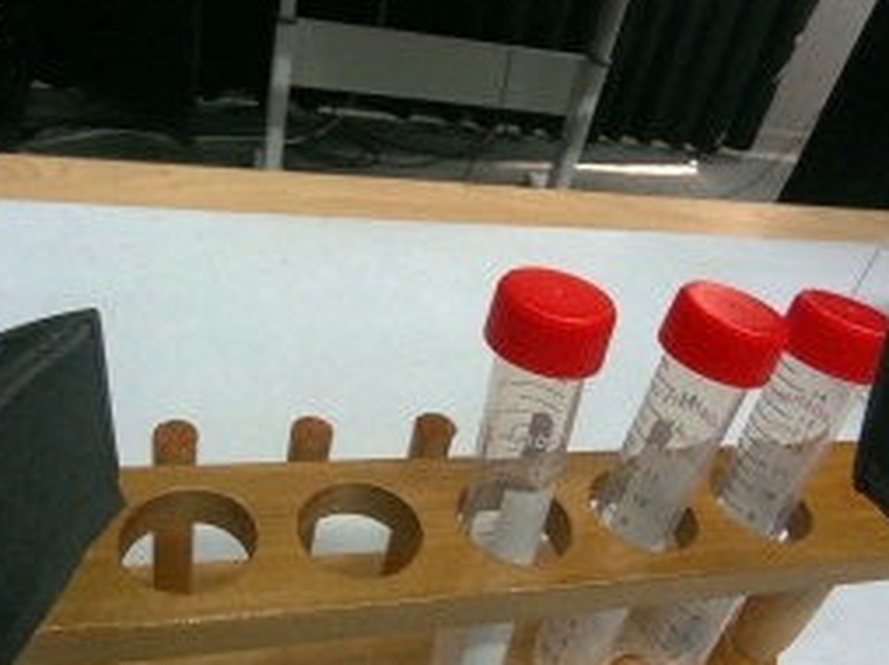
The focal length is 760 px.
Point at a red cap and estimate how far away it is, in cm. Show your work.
Location: (551, 323)
Endpoints: (495, 305), (608, 342)
Size in pixels = √((608 - 495)² + (342 - 305)²) = 119 px
Physical size ≈ 1.9 cm
Depth = focal length · physical size / size in pixels = 760 · 1.9 / 119 = 12.1 cm
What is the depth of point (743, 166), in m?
2.630
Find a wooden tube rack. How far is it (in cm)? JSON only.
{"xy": [274, 638], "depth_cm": 12.5}
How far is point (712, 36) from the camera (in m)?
2.370
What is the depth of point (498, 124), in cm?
236.5
